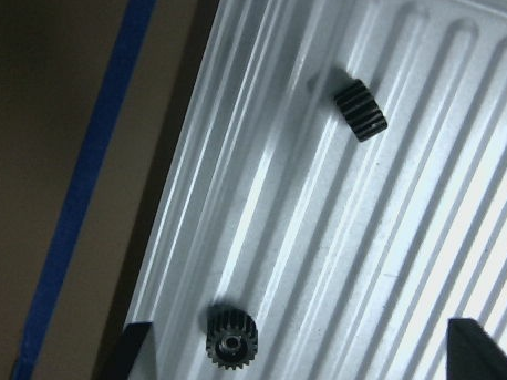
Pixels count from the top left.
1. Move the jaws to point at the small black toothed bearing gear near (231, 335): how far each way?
left: 0.9 inches, down: 1.0 inches
